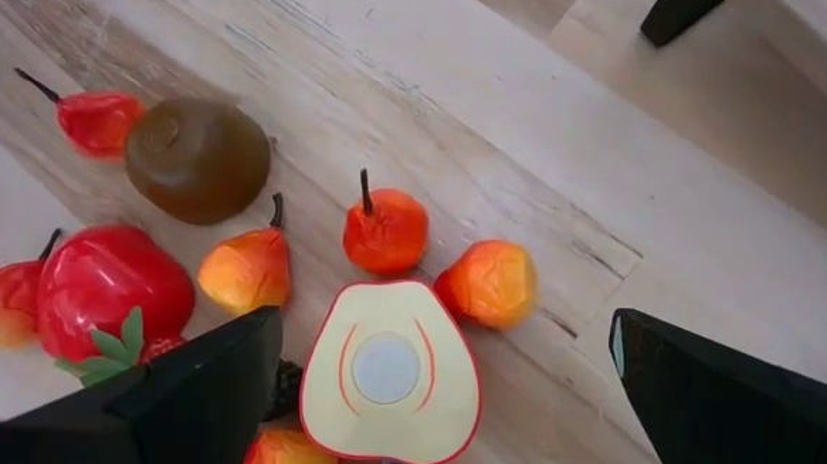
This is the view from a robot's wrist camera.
If the brown kiwi were shoved to the right across the picture, would it head toward the edge or the middle?
a. the edge b. the middle
b

Would pushing the brown kiwi to the right, as seen from the camera, move it toward the halved apple?
a. yes b. no
a

If y grows downward from the top of the photo, does the brown kiwi have a smaller y than the halved apple?
a. no b. yes
b

